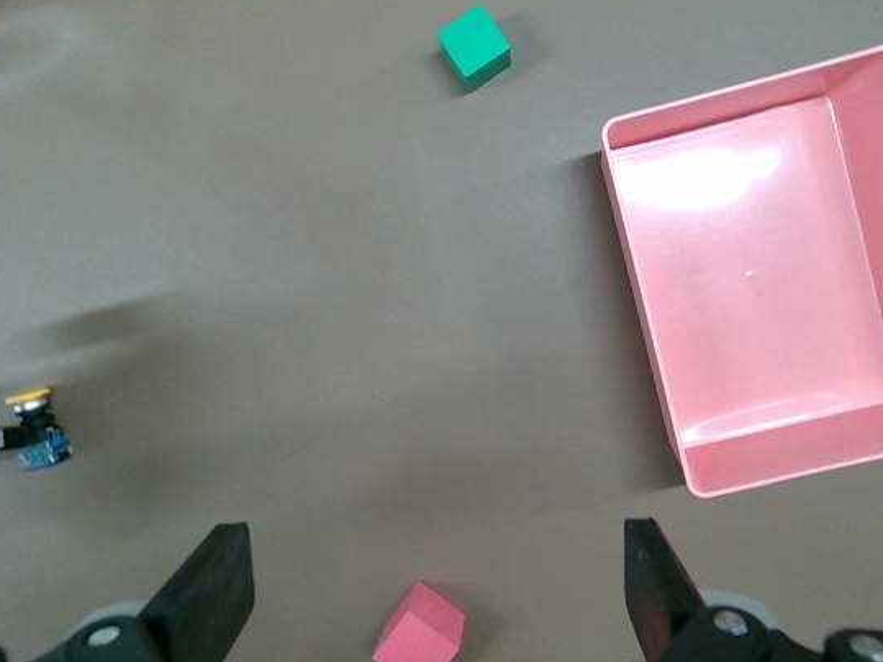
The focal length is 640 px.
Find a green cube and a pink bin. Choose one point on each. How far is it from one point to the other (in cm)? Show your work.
Green cube: at (474, 43), depth ≈ 57.0 cm
Pink bin: at (774, 202), depth ≈ 60.3 cm
Difference across the image ≈ 31.8 cm
Depth difference = 60.3 - 57.0 = 3.3 cm
Straight-line distance = √(difference across the image² + depth difference²) = √(31.8² + 3.3²) = 32.0 cm
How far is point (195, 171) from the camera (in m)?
0.643
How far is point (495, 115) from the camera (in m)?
0.618
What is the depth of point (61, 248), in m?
0.658
